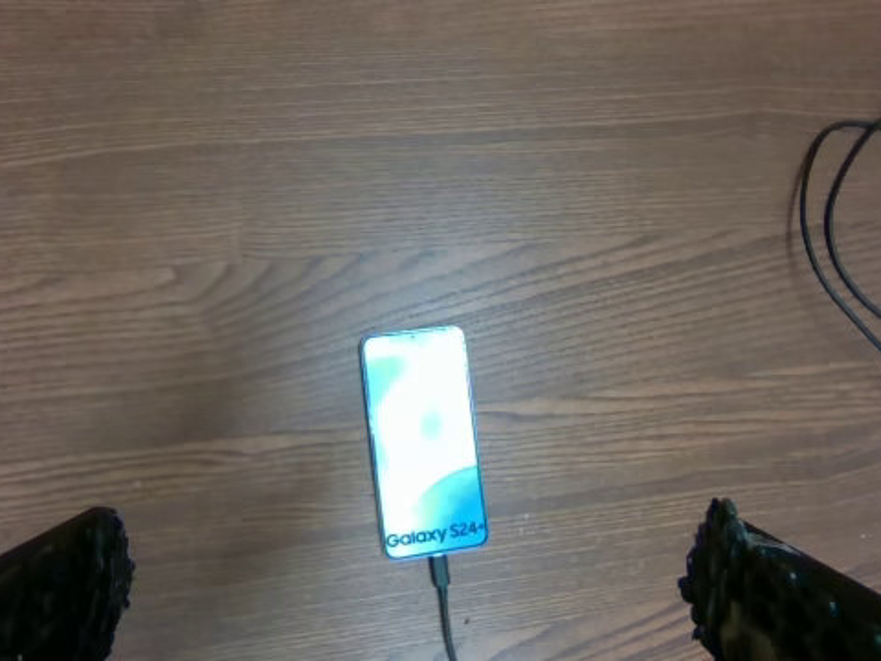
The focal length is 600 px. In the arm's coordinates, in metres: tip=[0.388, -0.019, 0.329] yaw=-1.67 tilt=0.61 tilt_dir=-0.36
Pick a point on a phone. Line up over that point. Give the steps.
Phone: at (421, 412)
Spot straight below the gripper: (335, 441)
Gap right in the picture ≈ 0.059 m
Gap up in the picture ≈ 0.022 m
Picture right, in the arm's axes = (cos(yaw), sin(yaw)) = (cos(-1.67), sin(-1.67)) = (-0.099, -0.995)
Picture up, in the arm's axes = (-sin(yaw), cos(yaw)) = (0.995, -0.099)
Move = gap right × picture right + gap up × picture up = 0.059 × (-0.099, -0.995) + 0.022 × (0.995, -0.099) = (0.016, -0.061) m
New position = tip + move = (0.388, -0.019) + (0.016, -0.061) = (0.404, -0.080) m
Distance to move = √(0.016² + (-0.061)²) = 0.063 m
Lined up already (within 0.02 m)? 0.063 ≥ 0.02, so no
